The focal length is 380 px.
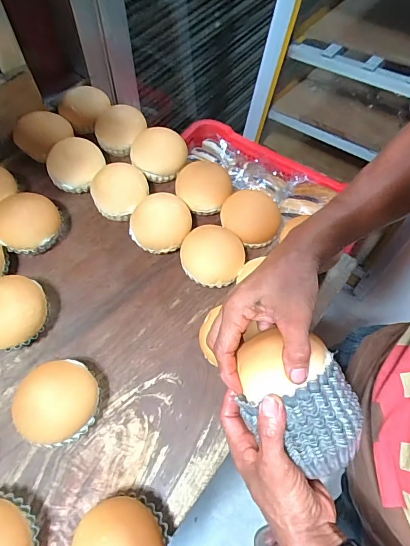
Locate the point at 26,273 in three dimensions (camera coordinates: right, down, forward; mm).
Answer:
(-262, 0, 559)

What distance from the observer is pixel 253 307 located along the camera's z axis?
13.41 inches

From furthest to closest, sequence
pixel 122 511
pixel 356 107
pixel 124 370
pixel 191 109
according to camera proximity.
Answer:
pixel 191 109 → pixel 356 107 → pixel 124 370 → pixel 122 511

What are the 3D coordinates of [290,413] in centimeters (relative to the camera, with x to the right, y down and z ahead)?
(7.3, 11.9, 32.4)

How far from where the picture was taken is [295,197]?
89.3cm

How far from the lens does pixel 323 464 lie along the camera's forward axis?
327mm

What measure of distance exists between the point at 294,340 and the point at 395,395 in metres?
0.102

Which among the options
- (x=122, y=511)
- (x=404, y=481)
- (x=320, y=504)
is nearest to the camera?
(x=404, y=481)

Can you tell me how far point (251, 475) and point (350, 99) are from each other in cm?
107.6

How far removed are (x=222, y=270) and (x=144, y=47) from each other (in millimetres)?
681

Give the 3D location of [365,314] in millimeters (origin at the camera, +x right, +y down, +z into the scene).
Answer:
(544, 142, 1296)

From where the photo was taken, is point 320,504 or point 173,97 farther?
point 173,97

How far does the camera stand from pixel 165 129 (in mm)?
638

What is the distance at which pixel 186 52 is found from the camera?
3.491 feet

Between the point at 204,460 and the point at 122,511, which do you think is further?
the point at 204,460

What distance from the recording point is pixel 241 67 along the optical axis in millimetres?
1352

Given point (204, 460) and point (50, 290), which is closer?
point (204, 460)

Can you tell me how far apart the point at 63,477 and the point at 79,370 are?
0.404 ft

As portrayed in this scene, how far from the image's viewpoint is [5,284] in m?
0.486

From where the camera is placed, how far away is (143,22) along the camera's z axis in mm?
872

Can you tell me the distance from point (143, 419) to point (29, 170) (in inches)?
17.91

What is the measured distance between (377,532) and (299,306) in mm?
289

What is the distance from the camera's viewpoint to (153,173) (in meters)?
0.632
